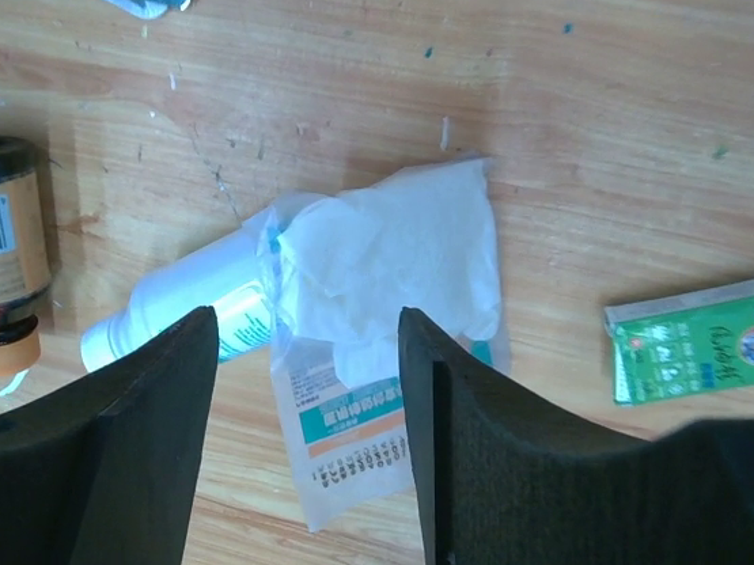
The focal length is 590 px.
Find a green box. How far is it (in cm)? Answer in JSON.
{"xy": [701, 341], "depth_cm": 19.8}
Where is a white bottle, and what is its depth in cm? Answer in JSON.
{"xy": [209, 279], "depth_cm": 20.6}
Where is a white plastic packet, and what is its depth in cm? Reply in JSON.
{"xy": [345, 245], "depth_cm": 18.6}
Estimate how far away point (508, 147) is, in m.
0.21
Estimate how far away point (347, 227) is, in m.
0.18
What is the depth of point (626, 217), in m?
0.21
